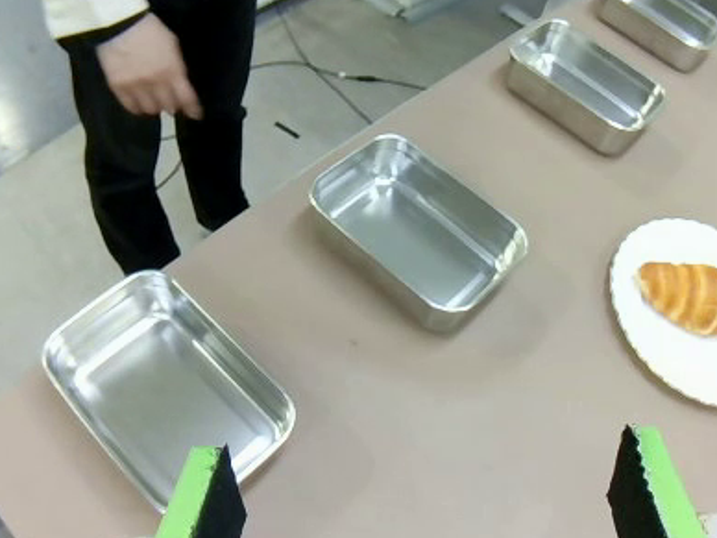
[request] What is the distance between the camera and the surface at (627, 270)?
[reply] Roughly 639 millimeters.
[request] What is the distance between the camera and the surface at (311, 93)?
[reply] Roughly 2026 millimeters.
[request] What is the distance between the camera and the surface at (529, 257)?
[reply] Roughly 651 millimeters.
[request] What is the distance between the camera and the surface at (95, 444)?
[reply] Roughly 493 millimeters.
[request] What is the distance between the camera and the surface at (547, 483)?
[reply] Roughly 521 millimeters.
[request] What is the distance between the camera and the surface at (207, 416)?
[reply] Roughly 516 millimeters.
